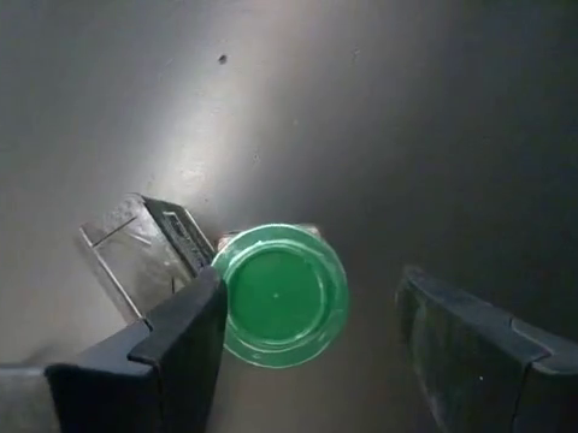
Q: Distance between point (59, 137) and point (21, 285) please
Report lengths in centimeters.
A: 8.8
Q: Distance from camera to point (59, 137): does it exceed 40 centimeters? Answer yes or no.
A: no
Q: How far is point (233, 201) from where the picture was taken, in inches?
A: 8.9
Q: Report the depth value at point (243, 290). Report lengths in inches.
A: 4.4
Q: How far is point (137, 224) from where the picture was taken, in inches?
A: 5.8
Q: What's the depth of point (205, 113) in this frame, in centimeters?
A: 22.6
